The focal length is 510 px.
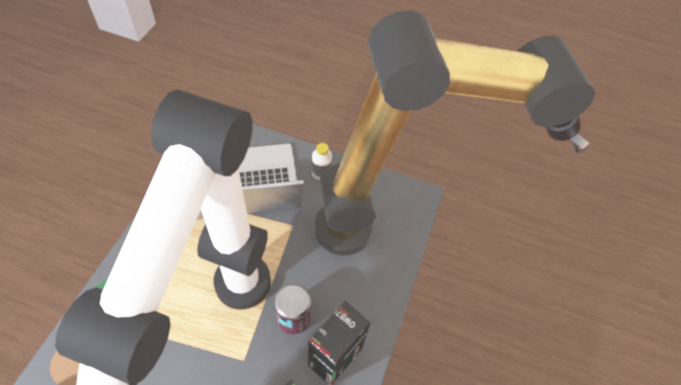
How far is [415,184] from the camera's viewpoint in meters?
1.368

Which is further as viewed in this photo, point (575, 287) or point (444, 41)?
point (575, 287)

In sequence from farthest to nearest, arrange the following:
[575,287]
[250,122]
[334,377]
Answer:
[575,287], [334,377], [250,122]

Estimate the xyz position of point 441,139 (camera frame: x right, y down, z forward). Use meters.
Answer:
(0.507, -0.269, 2.558)

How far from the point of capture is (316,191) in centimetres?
133.7

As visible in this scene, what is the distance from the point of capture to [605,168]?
251.4 centimetres

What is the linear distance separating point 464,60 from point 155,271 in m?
0.563

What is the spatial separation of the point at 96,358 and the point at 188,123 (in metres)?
0.322

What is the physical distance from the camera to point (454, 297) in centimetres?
209.0

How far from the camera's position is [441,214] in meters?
2.309

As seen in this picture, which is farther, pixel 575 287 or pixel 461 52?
pixel 575 287

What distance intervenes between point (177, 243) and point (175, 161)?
111 millimetres

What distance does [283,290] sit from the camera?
1.062 metres

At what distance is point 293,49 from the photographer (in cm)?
286.2

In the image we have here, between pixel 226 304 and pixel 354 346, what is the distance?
1.040 feet

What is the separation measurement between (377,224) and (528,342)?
1.087 metres

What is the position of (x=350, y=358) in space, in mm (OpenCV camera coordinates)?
(21, 341, 1047)

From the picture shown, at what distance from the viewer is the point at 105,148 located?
2.403 metres

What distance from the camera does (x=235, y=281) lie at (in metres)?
1.080

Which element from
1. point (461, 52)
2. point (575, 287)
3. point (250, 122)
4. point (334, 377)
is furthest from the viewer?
point (575, 287)

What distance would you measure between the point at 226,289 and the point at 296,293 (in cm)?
17.8

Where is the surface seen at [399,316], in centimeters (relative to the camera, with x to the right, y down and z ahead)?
(13.5, 28.3, 116.0)
